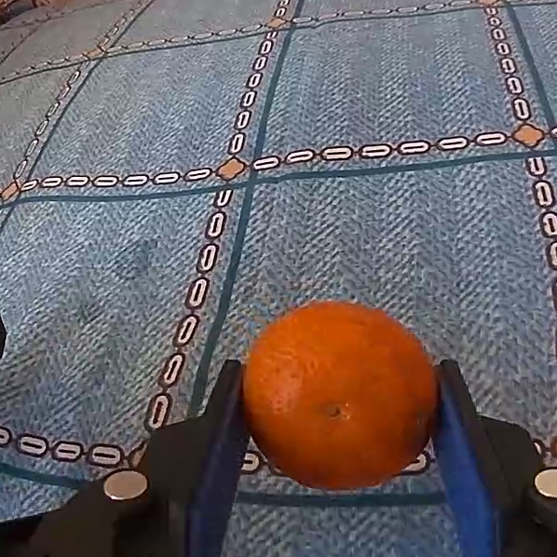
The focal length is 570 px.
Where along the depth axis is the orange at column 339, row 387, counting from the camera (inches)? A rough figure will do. 4 inches.
